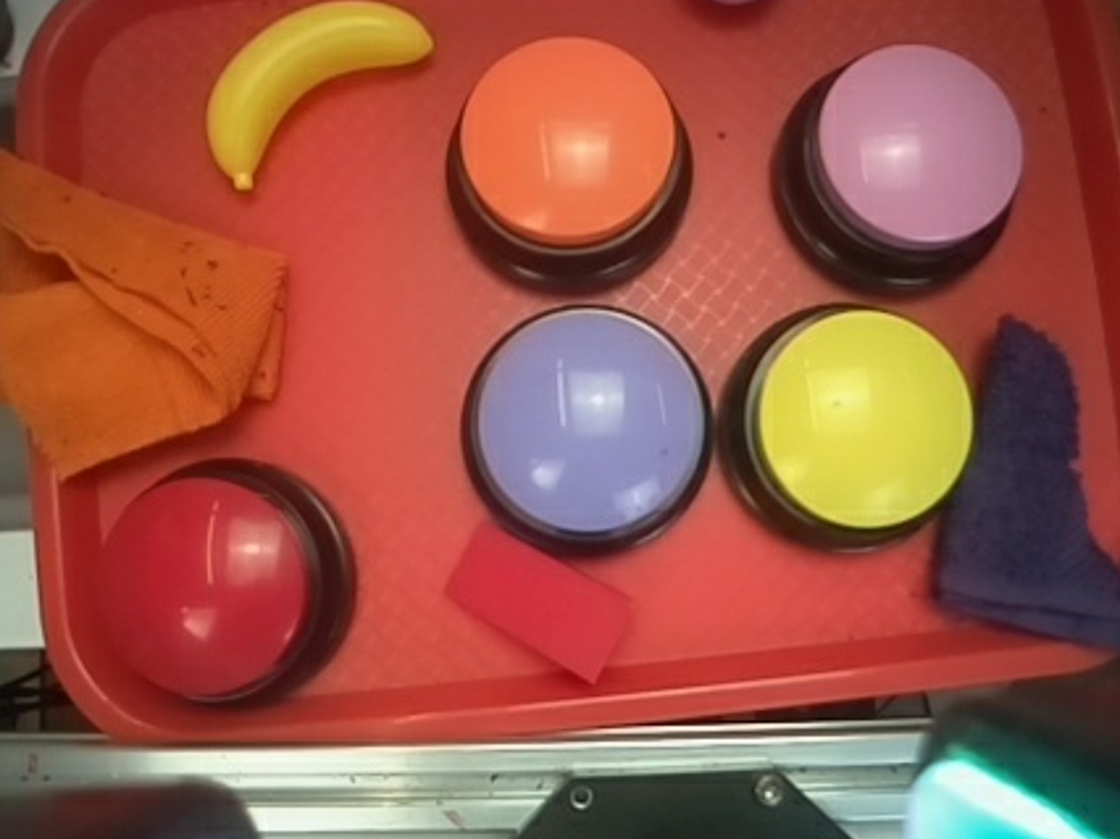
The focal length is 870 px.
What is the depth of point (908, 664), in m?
0.29
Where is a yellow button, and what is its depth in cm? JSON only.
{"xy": [863, 419], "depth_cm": 27.4}
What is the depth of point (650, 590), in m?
0.30
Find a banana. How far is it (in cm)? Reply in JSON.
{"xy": [308, 77], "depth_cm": 29.8}
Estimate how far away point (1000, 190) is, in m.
0.28
